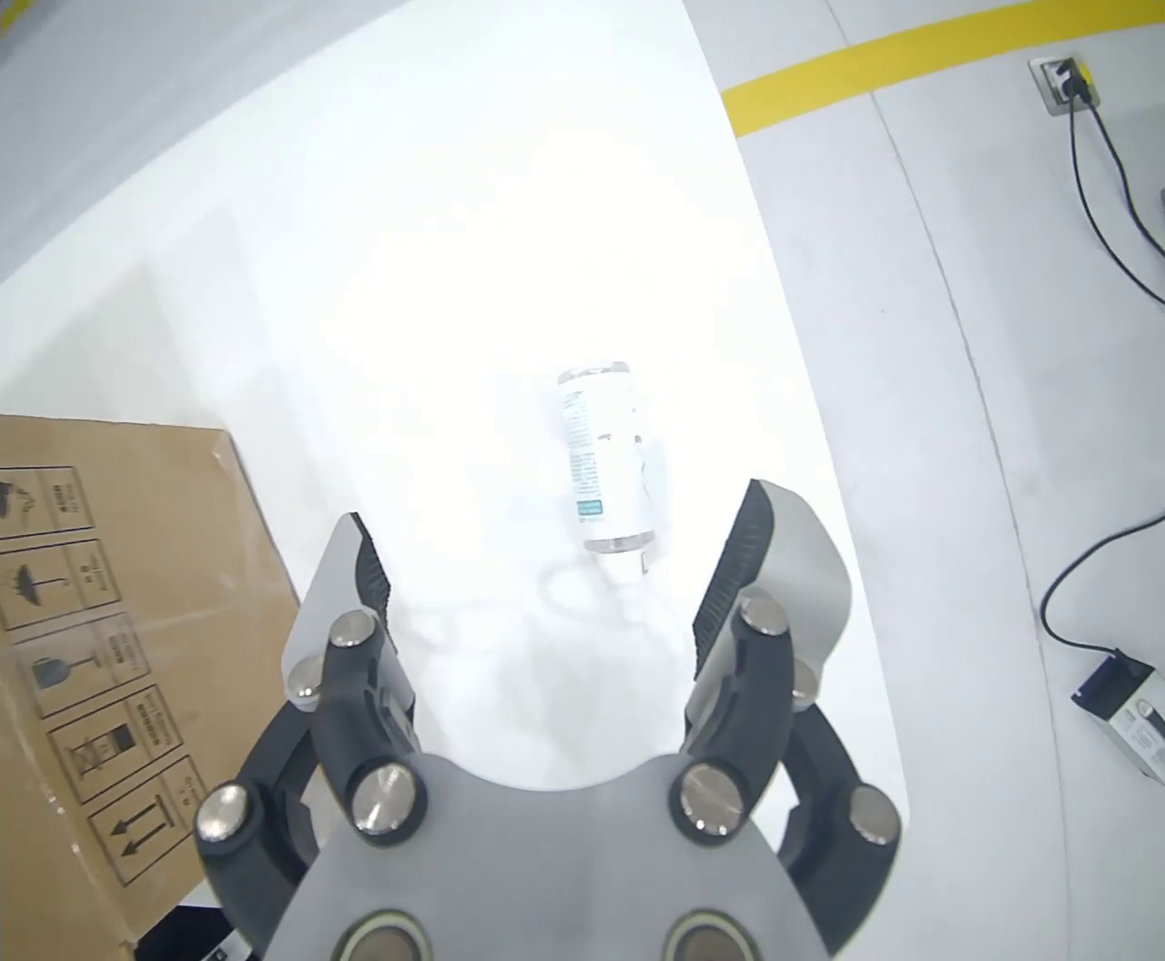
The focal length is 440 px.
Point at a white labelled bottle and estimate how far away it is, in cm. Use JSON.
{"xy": [601, 409], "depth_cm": 21.9}
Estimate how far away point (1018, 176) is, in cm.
73.1
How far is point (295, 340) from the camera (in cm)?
28.8
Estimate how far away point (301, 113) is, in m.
0.271
